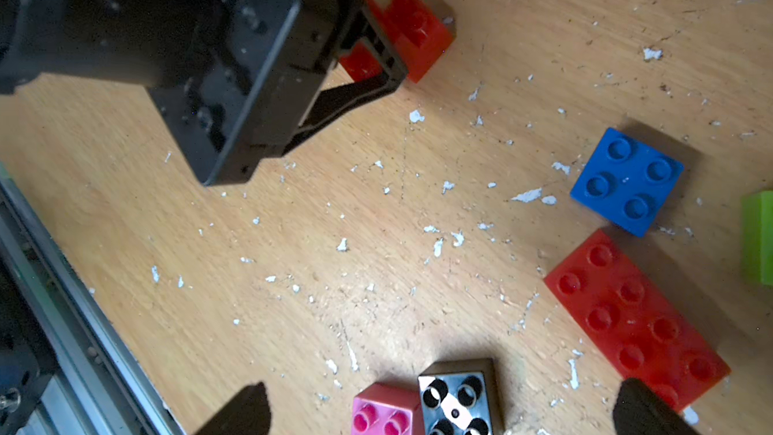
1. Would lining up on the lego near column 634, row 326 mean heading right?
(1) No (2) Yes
(2) Yes
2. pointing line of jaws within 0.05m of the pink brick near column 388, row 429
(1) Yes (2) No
(2) No
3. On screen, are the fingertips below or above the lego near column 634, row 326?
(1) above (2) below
(2) below
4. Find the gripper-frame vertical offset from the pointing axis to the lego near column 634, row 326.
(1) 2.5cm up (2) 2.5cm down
(2) 2.5cm down
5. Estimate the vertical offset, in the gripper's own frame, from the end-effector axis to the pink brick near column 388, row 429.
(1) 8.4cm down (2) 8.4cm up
(1) 8.4cm down
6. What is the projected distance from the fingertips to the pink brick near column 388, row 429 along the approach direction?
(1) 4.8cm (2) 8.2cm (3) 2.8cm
(1) 4.8cm
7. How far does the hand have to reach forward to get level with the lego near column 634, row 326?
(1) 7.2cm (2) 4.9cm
(2) 4.9cm
